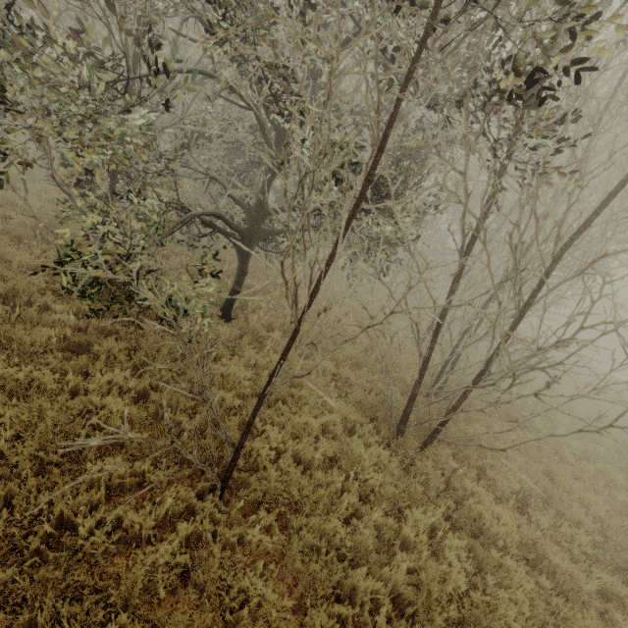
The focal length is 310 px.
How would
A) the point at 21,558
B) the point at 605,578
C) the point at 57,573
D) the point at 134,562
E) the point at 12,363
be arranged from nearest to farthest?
the point at 57,573
the point at 21,558
the point at 134,562
the point at 12,363
the point at 605,578

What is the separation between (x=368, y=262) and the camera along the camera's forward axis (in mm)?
4586

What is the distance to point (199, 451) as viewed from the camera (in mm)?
4547

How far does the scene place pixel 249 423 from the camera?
3.87 metres

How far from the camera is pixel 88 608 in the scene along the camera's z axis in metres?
2.81

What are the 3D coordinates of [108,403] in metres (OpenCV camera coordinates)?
(-3.00, 1.31, 4.58)

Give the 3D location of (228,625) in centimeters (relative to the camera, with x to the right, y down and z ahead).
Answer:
(-87, 314, 317)

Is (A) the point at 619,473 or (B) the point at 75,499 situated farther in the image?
(A) the point at 619,473

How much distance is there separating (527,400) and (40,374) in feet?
46.0

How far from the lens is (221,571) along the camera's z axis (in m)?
3.10

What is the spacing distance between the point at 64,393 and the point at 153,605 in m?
3.04

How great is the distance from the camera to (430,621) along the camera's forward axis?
11.8ft

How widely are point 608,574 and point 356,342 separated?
710 cm

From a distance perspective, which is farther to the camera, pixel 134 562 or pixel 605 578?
pixel 605 578

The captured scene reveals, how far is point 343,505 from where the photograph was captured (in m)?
4.42

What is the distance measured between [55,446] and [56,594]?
1480mm

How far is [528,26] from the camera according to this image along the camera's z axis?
2445mm

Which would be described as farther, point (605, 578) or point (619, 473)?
point (619, 473)

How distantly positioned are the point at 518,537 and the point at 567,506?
227cm

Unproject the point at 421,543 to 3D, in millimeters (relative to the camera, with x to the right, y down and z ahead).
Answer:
(1613, 3440, 4715)

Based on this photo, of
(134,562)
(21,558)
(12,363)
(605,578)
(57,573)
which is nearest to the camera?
(57,573)

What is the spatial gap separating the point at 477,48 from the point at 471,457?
22.9 feet

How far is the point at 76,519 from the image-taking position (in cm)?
329
